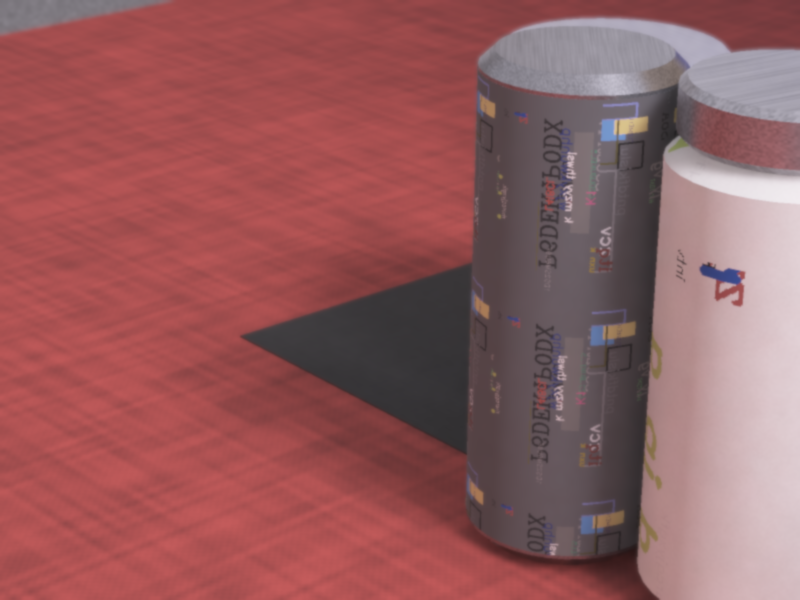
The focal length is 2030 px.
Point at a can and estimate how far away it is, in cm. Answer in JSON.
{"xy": [565, 286], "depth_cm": 50.0}
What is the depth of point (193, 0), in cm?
108.4
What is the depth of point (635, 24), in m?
0.620
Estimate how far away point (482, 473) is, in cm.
53.5
